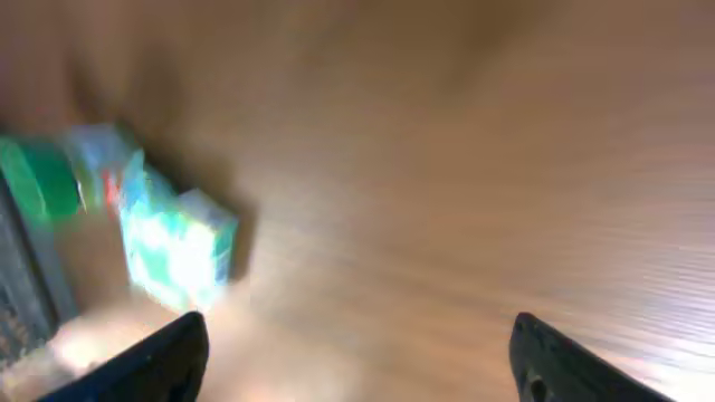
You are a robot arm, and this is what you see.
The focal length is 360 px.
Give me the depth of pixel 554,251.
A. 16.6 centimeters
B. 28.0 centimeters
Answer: A
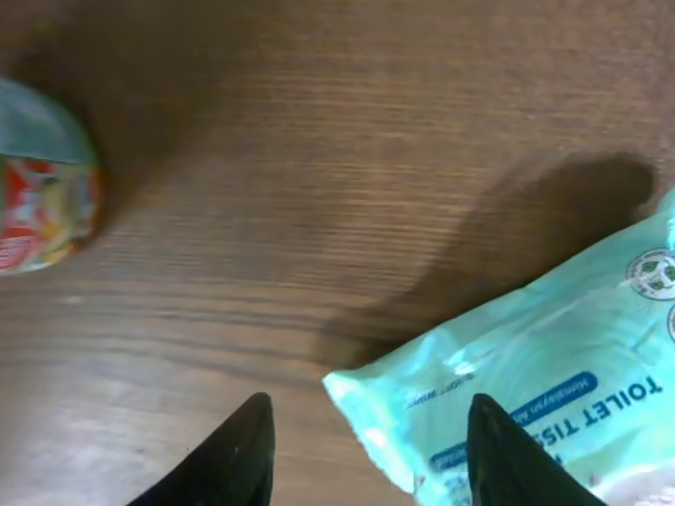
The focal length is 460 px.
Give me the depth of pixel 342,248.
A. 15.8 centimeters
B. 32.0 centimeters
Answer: A
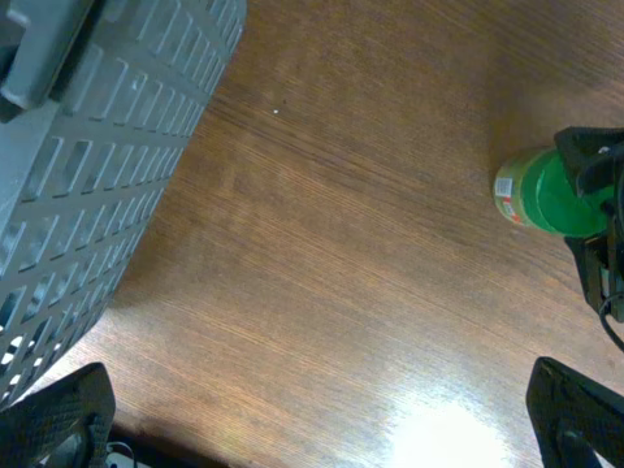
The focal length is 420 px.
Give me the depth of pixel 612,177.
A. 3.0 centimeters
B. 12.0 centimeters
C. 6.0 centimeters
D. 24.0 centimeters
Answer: D
